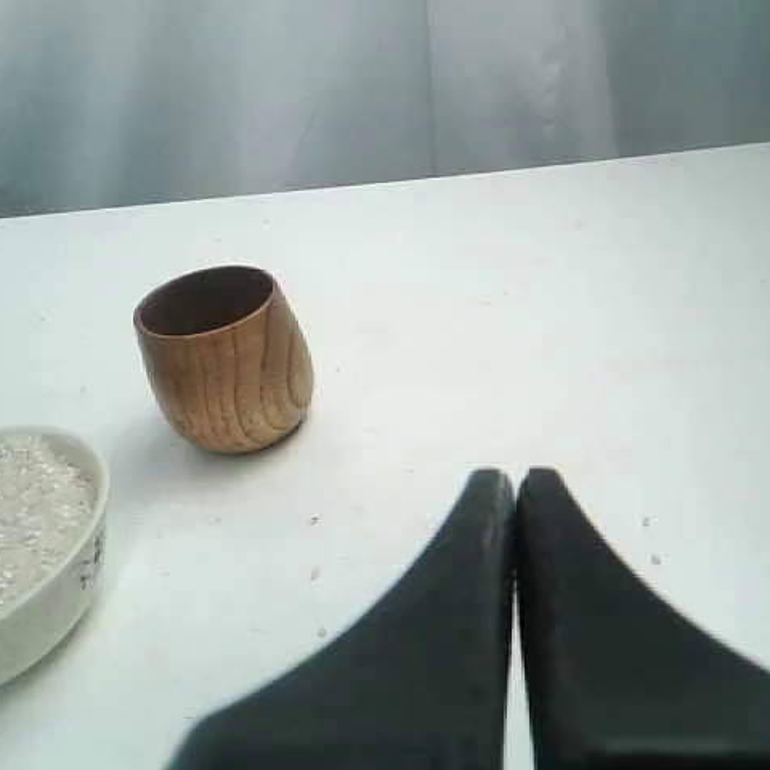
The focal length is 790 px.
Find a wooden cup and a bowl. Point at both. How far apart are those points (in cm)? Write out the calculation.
Wooden cup: at (223, 348), depth ~ 36.0 cm
Bowl: at (31, 624), depth ~ 28.5 cm
Offset across the image ~ 10.7 cm
Depth offset = 36.0 - 28.5 = 7.5 cm
Total distance = sqrt(offset across the image**2 + depth offset**2) = sqrt(10.7**2 + 7.5**2) = 13.1 cm
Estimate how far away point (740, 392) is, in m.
0.418
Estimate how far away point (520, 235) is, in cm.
58.1
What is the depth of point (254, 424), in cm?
38.4
